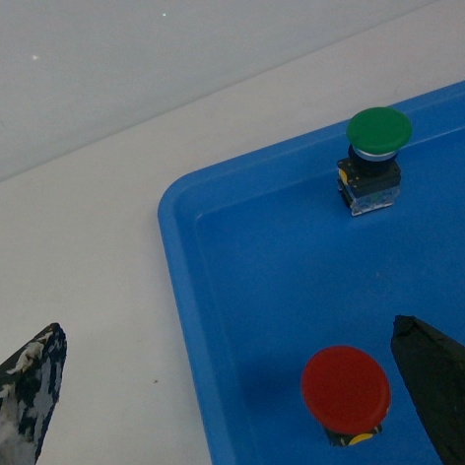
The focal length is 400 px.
How far is the round red-capped push button at pixel (347, 394) from the green button at pixel (377, 130)? (Unit: cm) Use a full sentence.

The vector from the round red-capped push button at pixel (347, 394) to the green button at pixel (377, 130) has a length of 16.3cm.

Would a 2cm slot accommodate the round red-capped push button at pixel (347, 394) widthwise? (yes/no)

No.

Find the depth of the round red-capped push button at pixel (347, 394). (Unit: cm) Use a full sentence.

The camera is separated from the round red-capped push button at pixel (347, 394) by 17.2cm.

